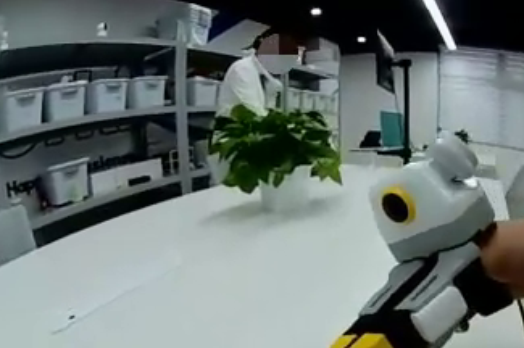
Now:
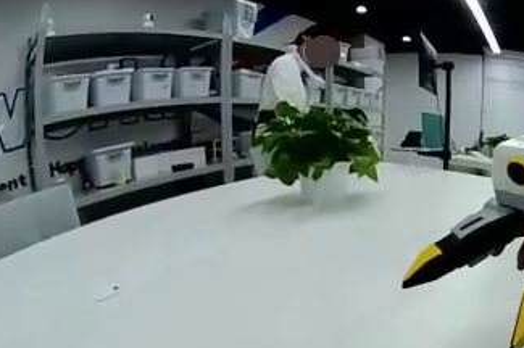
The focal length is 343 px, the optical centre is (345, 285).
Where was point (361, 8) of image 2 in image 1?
[316, 11]
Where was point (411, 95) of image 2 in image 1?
[369, 95]
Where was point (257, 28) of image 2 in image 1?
[211, 34]
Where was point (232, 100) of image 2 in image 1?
[188, 109]
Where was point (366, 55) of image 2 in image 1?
[321, 57]
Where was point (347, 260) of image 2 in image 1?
[317, 270]
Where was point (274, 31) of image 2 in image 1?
[229, 36]
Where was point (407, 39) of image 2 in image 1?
[362, 40]
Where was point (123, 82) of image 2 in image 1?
[77, 95]
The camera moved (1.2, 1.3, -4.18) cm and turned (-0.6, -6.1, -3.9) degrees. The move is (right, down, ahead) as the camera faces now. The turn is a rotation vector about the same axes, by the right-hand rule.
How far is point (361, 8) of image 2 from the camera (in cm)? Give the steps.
Match in image 1: (316, 11)
Lens distortion: too large to triangulate
Depth: about 344.6 cm
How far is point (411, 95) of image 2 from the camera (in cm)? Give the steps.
Match in image 1: (369, 95)
Lens distortion: too large to triangulate
Depth: about 488.9 cm
